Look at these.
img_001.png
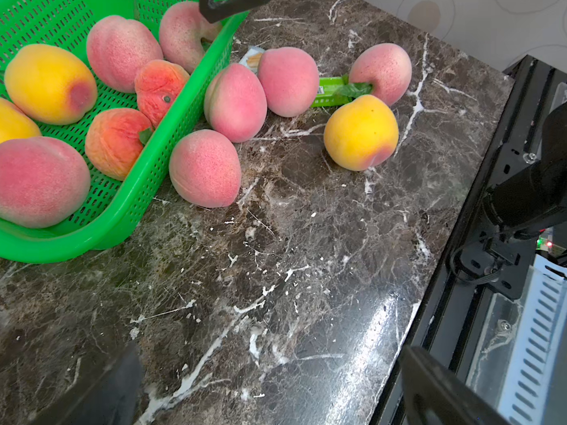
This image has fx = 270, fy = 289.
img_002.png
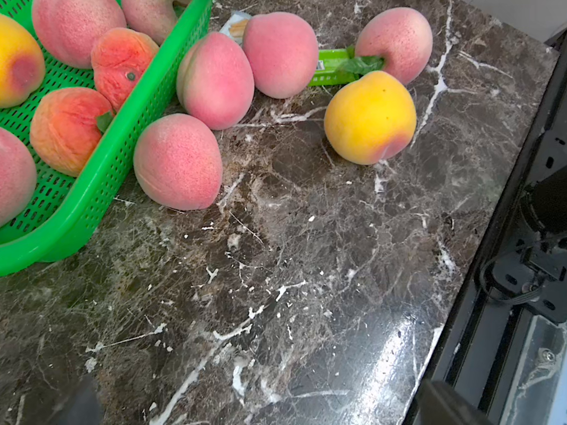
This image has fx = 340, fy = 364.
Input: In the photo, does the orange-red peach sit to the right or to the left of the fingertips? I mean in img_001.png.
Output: Left.
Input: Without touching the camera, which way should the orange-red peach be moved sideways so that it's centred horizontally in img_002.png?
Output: Right.
